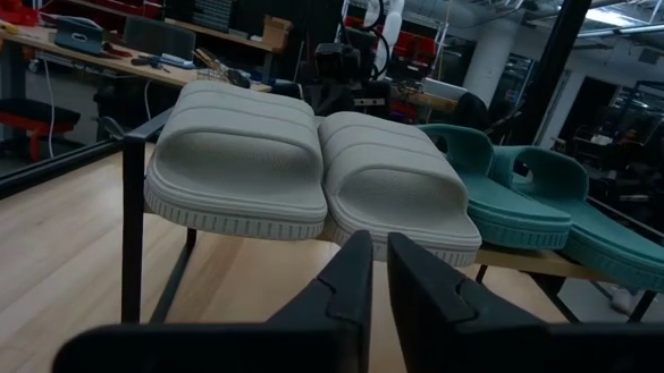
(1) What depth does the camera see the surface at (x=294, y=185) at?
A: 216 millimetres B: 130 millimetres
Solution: A
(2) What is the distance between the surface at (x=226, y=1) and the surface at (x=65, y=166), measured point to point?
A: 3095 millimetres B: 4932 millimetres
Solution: B
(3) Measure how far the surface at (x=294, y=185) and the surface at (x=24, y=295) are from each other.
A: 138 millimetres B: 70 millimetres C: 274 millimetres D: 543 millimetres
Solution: C
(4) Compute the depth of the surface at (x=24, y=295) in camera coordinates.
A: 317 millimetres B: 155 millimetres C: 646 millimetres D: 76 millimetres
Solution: A
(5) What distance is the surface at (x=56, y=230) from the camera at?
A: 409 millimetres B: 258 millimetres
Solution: A
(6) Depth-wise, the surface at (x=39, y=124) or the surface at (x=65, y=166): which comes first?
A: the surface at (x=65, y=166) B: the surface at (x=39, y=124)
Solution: A
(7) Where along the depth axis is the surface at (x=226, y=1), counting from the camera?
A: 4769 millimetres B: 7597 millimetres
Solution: A
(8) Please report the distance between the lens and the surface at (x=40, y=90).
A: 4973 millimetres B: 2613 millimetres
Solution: B
